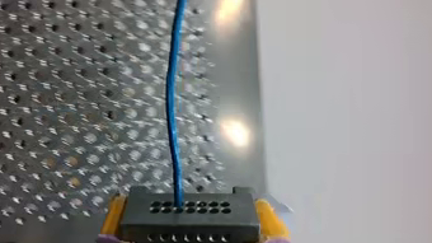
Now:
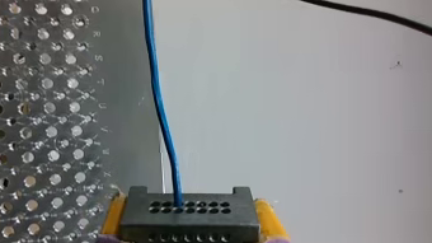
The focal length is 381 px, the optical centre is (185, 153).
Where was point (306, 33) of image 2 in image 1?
out of view
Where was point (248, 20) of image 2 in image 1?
out of view
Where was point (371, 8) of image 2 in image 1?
out of view
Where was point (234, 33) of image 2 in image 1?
out of view
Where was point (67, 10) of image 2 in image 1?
out of view
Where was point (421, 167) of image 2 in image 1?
out of view
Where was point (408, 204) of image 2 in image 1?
out of view
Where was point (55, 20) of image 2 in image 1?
out of view
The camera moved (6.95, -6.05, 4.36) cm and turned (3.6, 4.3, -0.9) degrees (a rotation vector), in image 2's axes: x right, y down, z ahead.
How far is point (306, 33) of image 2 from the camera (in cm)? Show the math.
Same point in image 1: out of view, so can't triangulate
Estimated depth ≈ 111.8 cm
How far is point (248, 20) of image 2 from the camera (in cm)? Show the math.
Same point in image 1: out of view, so can't triangulate
Estimated depth ≈ 106.5 cm
